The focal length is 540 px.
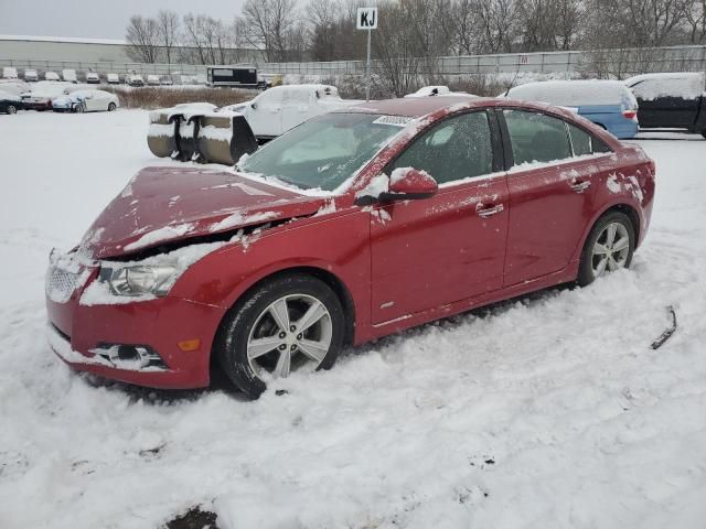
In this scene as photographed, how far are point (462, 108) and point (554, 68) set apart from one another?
43046 mm

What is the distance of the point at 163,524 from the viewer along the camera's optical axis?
2127mm

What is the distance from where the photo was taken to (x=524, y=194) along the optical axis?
144 inches

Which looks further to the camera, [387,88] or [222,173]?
[387,88]

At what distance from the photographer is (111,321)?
8.65ft

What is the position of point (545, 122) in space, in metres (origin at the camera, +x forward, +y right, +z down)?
(4.05, 1.44, -1.06)

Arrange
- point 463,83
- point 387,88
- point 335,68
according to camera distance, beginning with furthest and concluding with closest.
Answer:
point 335,68 > point 463,83 > point 387,88

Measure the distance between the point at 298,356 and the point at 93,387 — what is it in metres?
1.13

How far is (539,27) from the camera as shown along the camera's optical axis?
59.2 metres

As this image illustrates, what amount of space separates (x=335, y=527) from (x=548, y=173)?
2.83 meters

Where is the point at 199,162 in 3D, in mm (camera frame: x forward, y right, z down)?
(11102, -3156, -2093)

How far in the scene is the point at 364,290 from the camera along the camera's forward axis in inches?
122

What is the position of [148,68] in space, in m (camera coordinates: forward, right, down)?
(75.69, -28.61, -27.38)

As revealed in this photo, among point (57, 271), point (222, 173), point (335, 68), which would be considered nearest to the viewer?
point (57, 271)

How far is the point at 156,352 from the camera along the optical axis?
265 centimetres

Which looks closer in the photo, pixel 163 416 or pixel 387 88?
pixel 163 416

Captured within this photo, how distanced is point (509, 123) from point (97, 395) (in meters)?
3.11

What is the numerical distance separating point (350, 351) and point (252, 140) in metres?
7.74

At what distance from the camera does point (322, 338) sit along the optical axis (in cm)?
306

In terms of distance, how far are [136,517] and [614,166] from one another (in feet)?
13.3

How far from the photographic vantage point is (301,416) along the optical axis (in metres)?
2.75

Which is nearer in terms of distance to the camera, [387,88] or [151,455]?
[151,455]

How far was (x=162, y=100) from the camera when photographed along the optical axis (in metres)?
30.8
